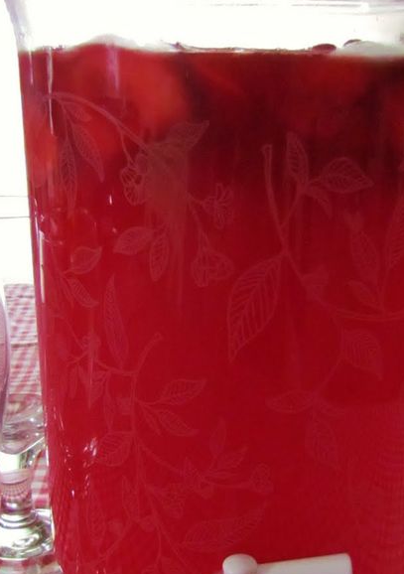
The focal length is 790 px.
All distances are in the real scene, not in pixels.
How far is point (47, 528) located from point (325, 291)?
39 centimetres

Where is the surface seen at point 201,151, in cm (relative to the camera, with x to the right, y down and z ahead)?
(0, -6, 36)

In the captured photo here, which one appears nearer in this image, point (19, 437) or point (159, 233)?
point (159, 233)

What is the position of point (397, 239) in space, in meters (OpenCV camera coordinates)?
(0.10, -0.02, 0.39)

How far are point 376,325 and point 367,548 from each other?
0.14 m

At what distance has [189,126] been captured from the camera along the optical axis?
1.18 feet

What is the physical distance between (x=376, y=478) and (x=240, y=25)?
0.25 m

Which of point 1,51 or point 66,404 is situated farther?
point 1,51

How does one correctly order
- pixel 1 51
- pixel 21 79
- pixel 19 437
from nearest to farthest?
pixel 21 79, pixel 19 437, pixel 1 51

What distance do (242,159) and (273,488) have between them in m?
0.17

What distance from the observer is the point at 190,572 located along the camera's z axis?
422 millimetres

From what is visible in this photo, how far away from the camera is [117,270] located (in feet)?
1.30

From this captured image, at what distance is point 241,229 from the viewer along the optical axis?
368 millimetres

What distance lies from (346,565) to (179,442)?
0.34 feet

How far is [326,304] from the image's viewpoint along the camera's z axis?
381 millimetres

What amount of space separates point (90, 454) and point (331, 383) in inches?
5.7

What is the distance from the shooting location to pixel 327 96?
0.36 meters

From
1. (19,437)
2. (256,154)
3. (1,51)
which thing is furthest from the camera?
(1,51)

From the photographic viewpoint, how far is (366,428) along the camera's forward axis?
41 centimetres

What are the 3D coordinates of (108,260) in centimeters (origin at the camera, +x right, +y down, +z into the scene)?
(-5, -1, 40)

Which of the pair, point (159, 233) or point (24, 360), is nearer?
point (159, 233)

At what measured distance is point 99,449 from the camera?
43cm

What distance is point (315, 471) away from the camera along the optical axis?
0.41m
